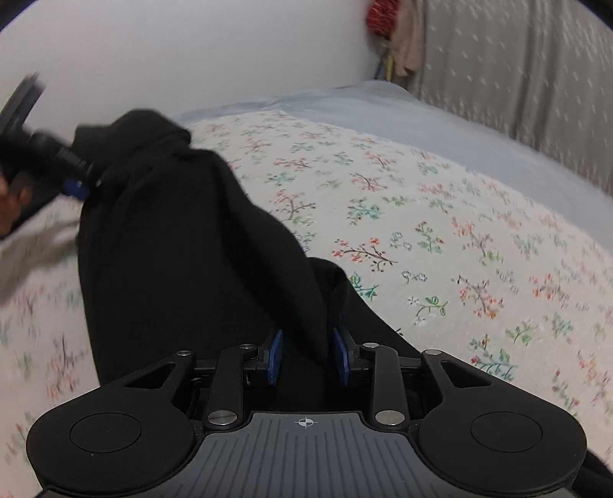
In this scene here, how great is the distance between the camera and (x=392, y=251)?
0.795 feet

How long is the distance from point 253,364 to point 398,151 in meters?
0.449

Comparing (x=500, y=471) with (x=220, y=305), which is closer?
(x=500, y=471)

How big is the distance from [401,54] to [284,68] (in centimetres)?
101.2

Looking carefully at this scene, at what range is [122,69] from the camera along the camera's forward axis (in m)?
0.772

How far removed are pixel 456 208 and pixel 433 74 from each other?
6.936 ft

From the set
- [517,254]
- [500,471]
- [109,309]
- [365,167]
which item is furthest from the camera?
[365,167]

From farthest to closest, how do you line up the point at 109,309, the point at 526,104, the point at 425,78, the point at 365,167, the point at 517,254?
the point at 425,78 → the point at 526,104 → the point at 365,167 → the point at 517,254 → the point at 109,309

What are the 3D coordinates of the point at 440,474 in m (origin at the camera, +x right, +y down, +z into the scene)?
(0.024, 0.038, 0.038)

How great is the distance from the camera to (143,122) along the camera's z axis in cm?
45.1

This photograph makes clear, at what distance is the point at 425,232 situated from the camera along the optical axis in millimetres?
266

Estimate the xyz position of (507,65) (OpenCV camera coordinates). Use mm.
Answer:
(1361, -1369, 1235)

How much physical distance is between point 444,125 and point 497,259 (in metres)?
0.655

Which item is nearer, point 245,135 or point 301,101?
point 245,135

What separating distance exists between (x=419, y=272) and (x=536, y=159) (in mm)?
843

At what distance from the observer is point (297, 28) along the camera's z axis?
1.276 metres

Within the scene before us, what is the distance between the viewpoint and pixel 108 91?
786 millimetres

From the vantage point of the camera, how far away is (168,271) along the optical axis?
166mm

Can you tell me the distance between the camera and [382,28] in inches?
63.13

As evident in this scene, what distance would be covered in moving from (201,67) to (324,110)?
838mm

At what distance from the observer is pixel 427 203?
30.9 cm

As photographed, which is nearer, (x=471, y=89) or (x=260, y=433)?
(x=260, y=433)

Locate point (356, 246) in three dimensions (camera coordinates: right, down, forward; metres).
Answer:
(0.041, -0.017, 0.245)
